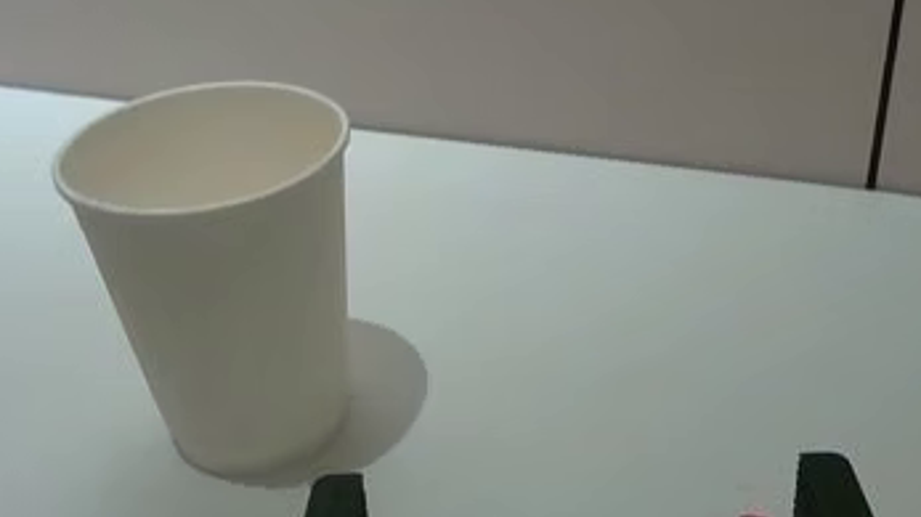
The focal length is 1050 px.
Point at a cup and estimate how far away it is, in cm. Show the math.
Position in the image: (218, 160)
Edge pixels: (173, 91), (331, 436)
Span in pixels = sqrt((331 - 173)^2 + (436 - 91)^2) = 379 px
Real span ≈ 13.2 cm
Distance from the camera = focal length * real span / span in pixels = 1050 * 13.2 / 379 = 36.6 cm
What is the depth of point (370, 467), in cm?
36.0
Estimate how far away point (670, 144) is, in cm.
52.5
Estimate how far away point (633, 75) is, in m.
0.510
